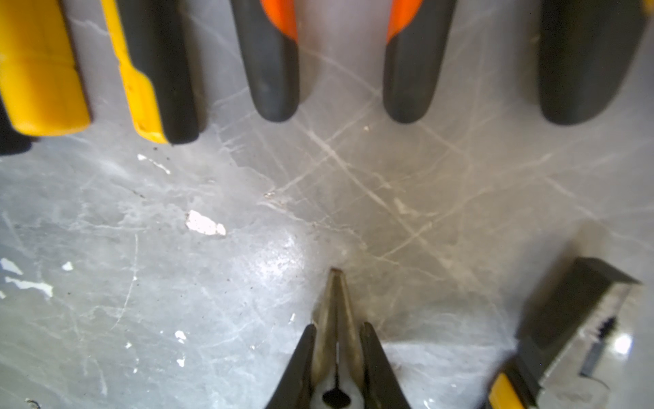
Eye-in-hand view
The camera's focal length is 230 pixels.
The surface at (116, 217) is how far from the camera?
Answer: 3.4 inches
The surface at (564, 180) is how far from the camera?
Answer: 2.7 inches
The surface at (507, 337) is how far from the camera?
Answer: 3.4 inches
The surface at (221, 199) is how far from the camera?
Answer: 3.1 inches
